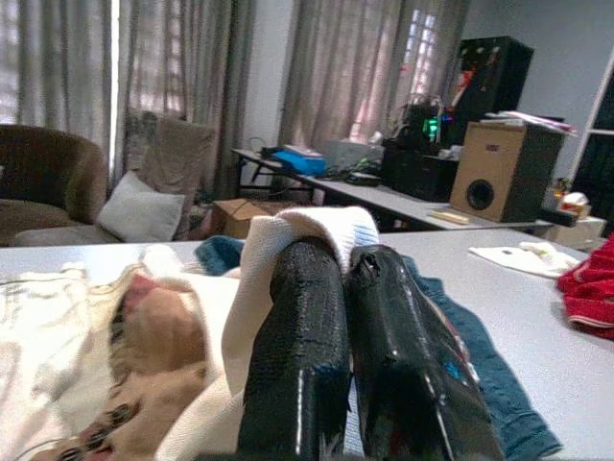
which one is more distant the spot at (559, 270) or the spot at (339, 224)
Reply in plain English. Measured from the camera, the farther of the spot at (559, 270) and the spot at (339, 224) is the spot at (559, 270).
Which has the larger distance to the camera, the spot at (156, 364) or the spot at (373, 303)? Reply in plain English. Between the spot at (156, 364) and the spot at (373, 303), the more distant from the lens is the spot at (156, 364).
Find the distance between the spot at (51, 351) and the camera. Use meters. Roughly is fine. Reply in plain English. The estimated depth of the spot at (51, 351) from the camera is 0.30 m.
